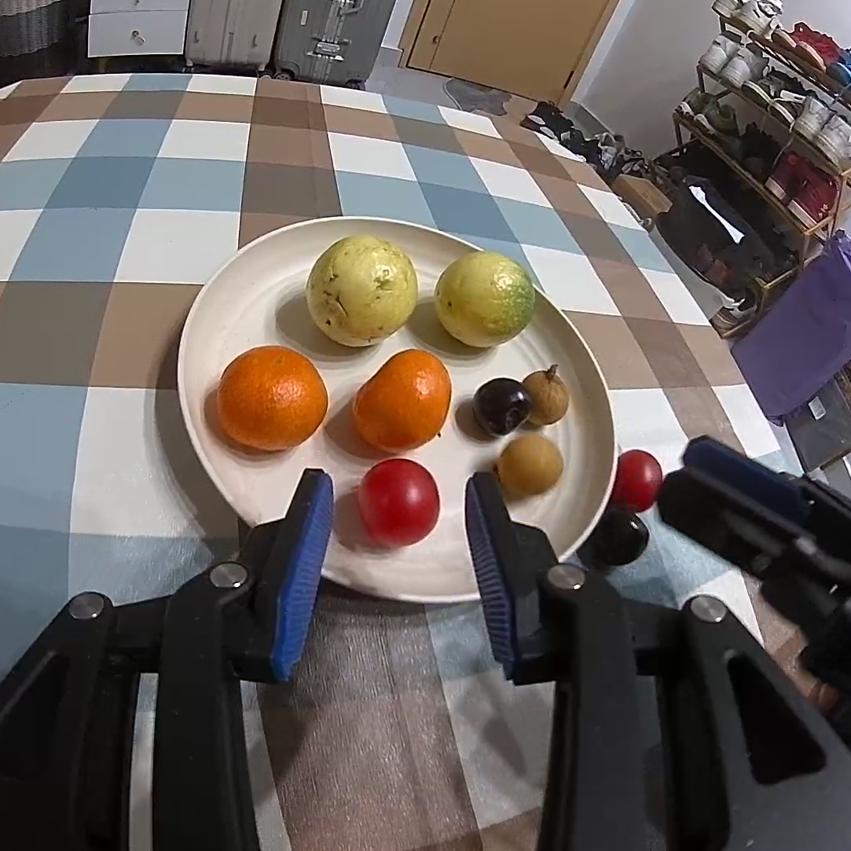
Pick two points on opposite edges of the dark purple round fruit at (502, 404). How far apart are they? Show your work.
Real span ≈ 2.6 cm
Edge pixels: (477, 421), (526, 389)
Span in pixels = sqrt((526 - 477)^2 + (421 - 389)^2) = 59 px
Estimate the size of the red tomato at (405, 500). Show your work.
Real span ≈ 2.7 cm
Edge pixels: (359, 508), (438, 495)
Span in pixels = sqrt((438 - 359)^2 + (508 - 495)^2) = 80 px
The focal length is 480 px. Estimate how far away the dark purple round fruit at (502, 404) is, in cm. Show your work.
Distance = focal length * real span / span in pixels = 480 * 2.6 / 59 = 21.2 cm
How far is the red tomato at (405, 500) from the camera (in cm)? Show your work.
Distance = focal length * real span / span in pixels = 480 * 2.7 / 80 = 16.2 cm
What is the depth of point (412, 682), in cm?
14.5
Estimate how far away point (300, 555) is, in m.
0.089
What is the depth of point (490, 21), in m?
1.792
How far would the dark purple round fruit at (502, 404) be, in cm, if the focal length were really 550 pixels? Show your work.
Distance = focal length * real span / span in pixels = 550 * 2.6 / 59 = 24.2 cm
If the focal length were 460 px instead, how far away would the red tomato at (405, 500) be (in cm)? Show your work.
Distance = focal length * real span / span in pixels = 460 * 2.7 / 80 = 15.5 cm
